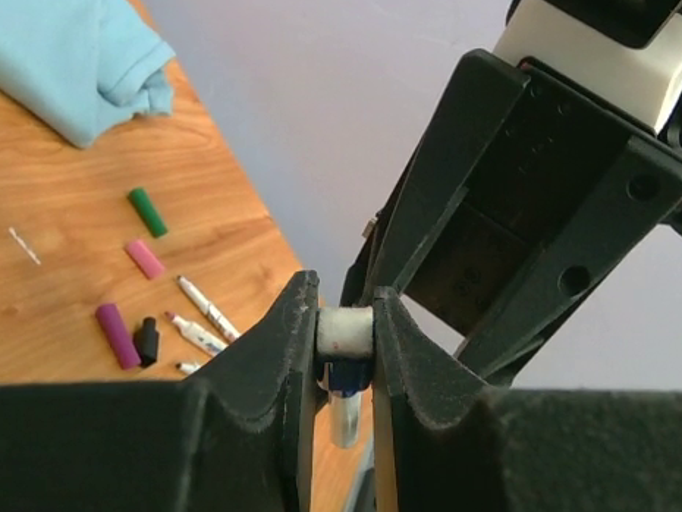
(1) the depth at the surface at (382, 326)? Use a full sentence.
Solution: The distance from the camera to the surface at (382, 326) is 11.0cm.
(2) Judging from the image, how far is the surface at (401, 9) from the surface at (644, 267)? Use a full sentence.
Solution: The distance separating the surface at (401, 9) and the surface at (644, 267) is roughly 42.6cm.
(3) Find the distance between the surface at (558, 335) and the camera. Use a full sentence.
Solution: The image puts the surface at (558, 335) at a depth of 71.5cm.
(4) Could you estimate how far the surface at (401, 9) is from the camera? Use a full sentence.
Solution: The depth at the surface at (401, 9) is 67.4cm.
